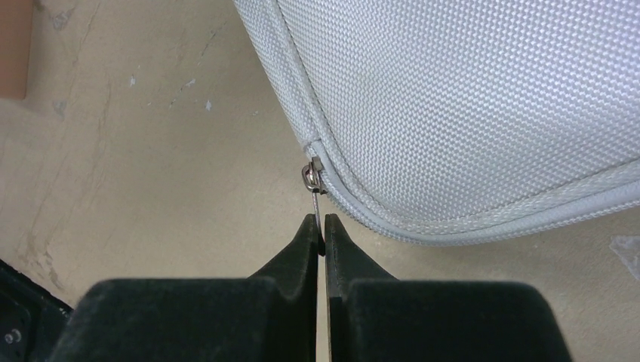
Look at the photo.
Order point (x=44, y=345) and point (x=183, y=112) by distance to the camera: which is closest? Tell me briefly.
The closer one is point (x=183, y=112).
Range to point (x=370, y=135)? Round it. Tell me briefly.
It's about 11 cm away.
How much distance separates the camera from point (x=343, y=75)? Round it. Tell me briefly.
11 cm or so.
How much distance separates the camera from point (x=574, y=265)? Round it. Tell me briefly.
It's 17 cm away.
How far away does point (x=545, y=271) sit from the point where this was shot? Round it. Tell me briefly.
The camera is 18 cm from point (x=545, y=271).
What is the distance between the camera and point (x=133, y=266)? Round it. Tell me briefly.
Around 28 cm.
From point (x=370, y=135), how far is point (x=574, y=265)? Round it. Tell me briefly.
15 cm
